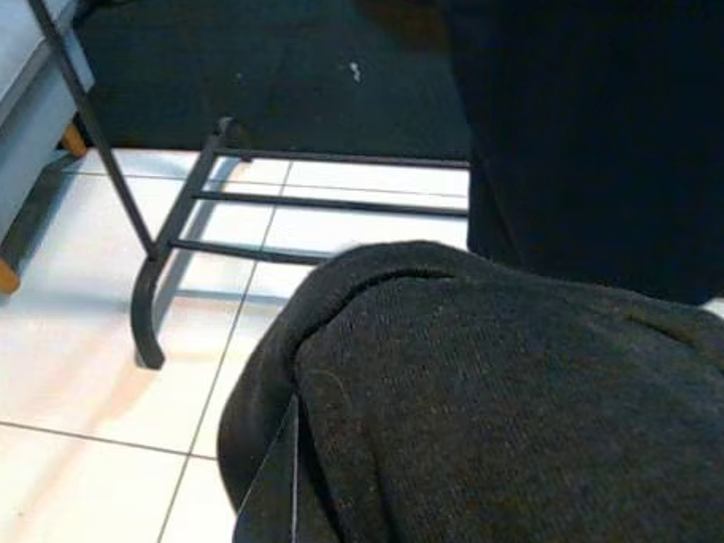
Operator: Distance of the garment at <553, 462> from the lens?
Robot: about 0.068 metres
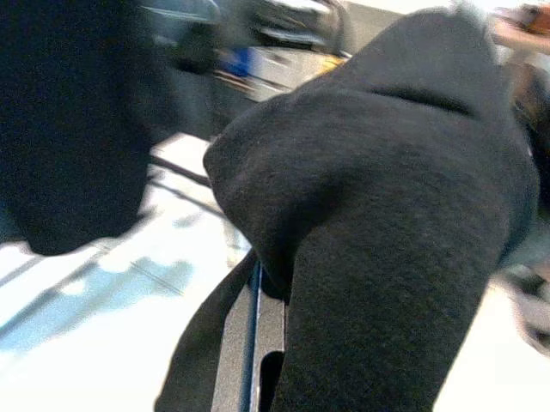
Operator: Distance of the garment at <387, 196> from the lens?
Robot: about 0.062 metres
